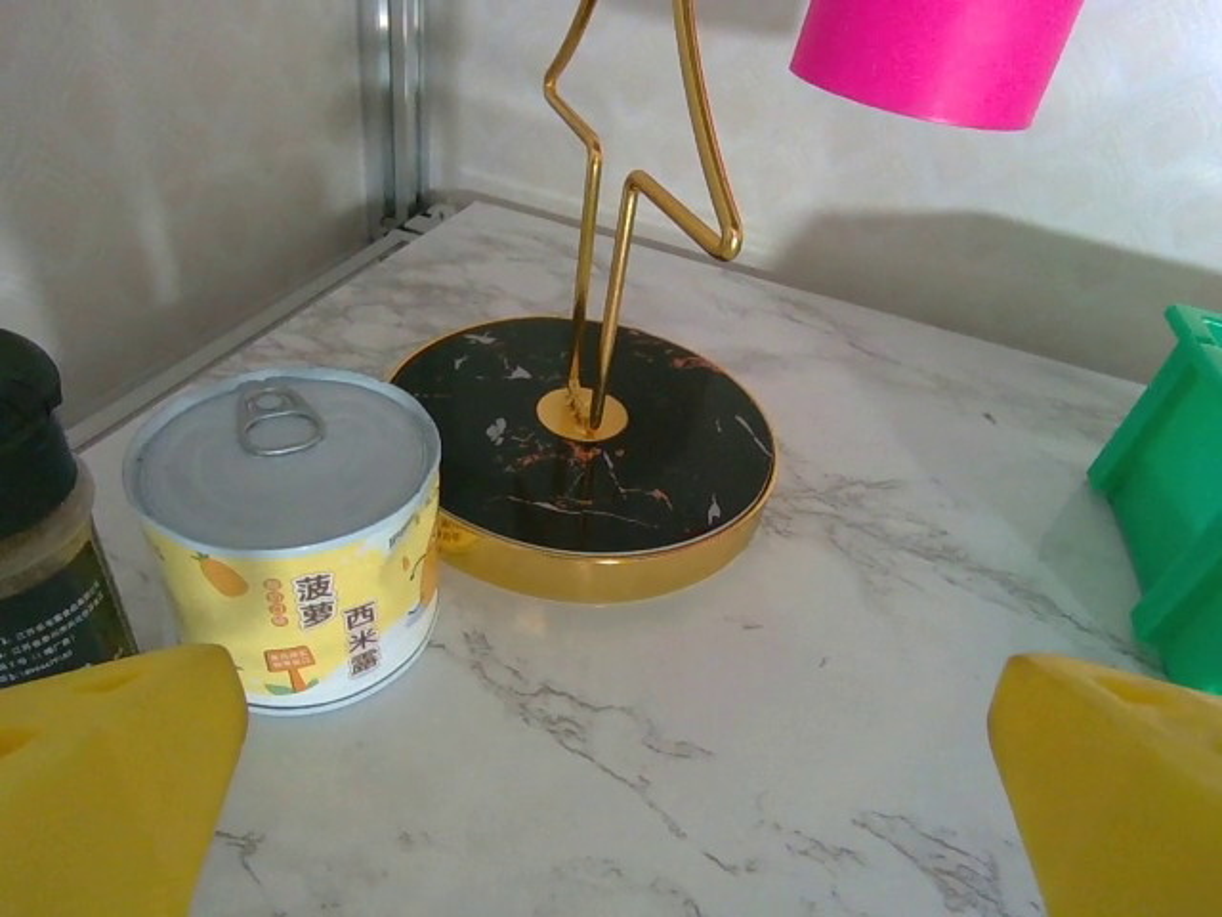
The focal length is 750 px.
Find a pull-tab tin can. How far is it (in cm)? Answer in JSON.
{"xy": [287, 535], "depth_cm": 16.8}
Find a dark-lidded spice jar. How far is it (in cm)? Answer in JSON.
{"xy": [39, 516], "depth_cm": 13.7}
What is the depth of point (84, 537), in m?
0.15
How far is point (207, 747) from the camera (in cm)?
8.9
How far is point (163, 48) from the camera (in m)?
0.33
